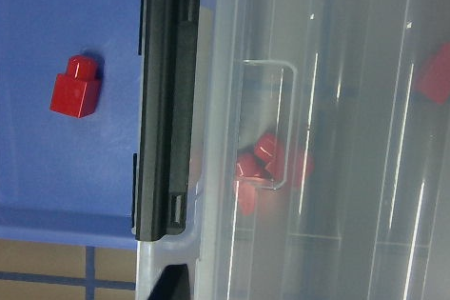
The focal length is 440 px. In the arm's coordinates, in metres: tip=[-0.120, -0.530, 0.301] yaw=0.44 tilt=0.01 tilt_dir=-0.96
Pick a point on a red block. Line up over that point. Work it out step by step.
Red block: pixel (76, 87)
Spot straight below the gripper: (300, 131)
Offset right in the picture ≈ -0.217 m
Offset up in the picture ≈ 0.053 m
Picture right, in the arm's axes = (cos(yaw), sin(yaw)) = (cos(0.44), sin(0.44)) = (0.905, 0.426)
Picture up, in the arm's axes = (-sin(yaw), cos(yaw)) = (-0.426, 0.905)
Move = offset right × picture right + offset up × picture up = -0.217 × (0.905, 0.426) + 0.053 × (-0.426, 0.905) = (-0.219, -0.044) m
Target = tip + move = (-0.120, -0.530) + (-0.219, -0.044) = (-0.339, -0.574) m
Length of the move = √((-0.219)² + (-0.044)²) = 0.223 m
Lined up before moving (within 0.02 m)? 0.223 ≥ 0.02, so no
